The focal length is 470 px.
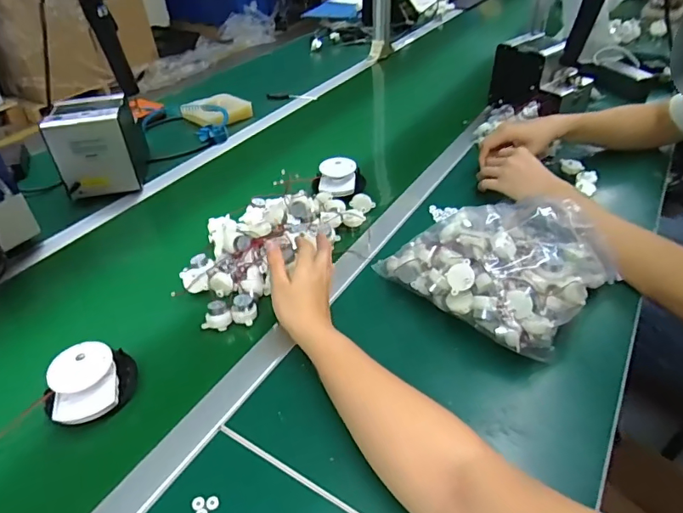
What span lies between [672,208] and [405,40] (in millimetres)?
1392

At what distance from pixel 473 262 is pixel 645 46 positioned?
1.22m

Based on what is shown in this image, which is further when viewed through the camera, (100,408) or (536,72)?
(536,72)

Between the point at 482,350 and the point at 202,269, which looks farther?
the point at 202,269

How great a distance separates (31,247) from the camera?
0.74 metres

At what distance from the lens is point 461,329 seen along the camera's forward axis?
1.917 ft

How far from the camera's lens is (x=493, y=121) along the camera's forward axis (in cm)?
97.8

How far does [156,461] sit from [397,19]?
1.59 metres

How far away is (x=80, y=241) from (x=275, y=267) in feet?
1.31

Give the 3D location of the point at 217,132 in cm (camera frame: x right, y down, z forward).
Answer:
(-26.6, -26.8, 102.1)

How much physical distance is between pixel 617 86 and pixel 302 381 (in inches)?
42.94

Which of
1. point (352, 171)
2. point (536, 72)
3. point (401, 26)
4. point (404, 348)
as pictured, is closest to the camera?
point (404, 348)

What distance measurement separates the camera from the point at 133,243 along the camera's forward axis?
2.854ft

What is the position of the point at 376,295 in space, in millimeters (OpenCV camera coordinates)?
(48, 54, 648)

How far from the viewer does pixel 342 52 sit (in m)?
1.53

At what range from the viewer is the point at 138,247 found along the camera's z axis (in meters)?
0.88

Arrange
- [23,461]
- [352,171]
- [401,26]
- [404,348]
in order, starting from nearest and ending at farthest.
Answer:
1. [23,461]
2. [404,348]
3. [352,171]
4. [401,26]

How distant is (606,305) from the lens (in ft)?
1.99

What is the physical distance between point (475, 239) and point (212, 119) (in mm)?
705

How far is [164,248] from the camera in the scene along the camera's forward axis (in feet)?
3.10

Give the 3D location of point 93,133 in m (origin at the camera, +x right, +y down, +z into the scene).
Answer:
(-0.412, -0.204, 0.790)

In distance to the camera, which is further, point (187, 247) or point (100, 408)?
point (187, 247)
